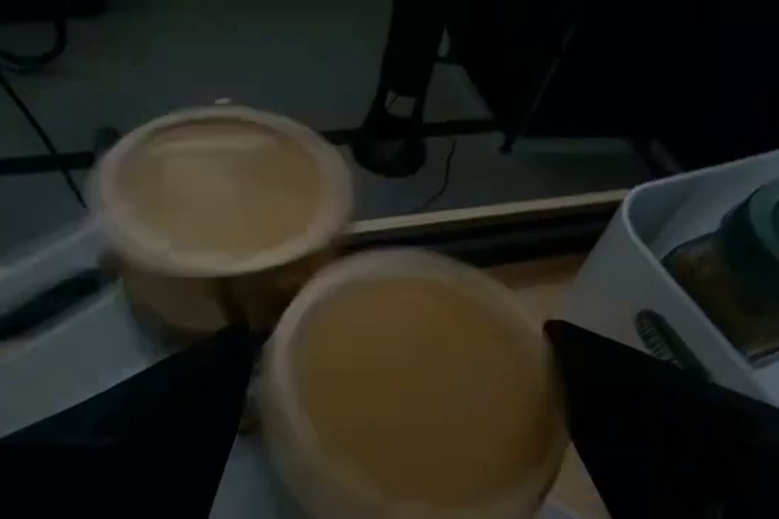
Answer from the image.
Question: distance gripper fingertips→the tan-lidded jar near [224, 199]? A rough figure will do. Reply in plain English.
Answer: Distance from the fingertips to the tan-lidded jar near [224, 199]: 5 cm.

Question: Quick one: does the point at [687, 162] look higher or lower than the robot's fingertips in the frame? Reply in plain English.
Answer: The point at [687, 162] is higher in the frame.

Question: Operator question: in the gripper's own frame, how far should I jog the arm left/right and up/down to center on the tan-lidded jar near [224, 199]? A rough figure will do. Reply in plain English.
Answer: Aligning the claw with the tan-lidded jar near [224, 199] in the gripper frame takes 4 cm to the left and 3 cm up.

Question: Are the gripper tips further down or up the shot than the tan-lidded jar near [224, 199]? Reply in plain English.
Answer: The gripper tips are further down in the shot.

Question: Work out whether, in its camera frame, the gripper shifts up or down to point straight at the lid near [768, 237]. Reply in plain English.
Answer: To point right at the lid near [768, 237], the image-frame shift for the gripper is up.

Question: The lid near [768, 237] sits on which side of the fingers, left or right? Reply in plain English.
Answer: To grasp the lid near [768, 237], the jaws have to slide right.

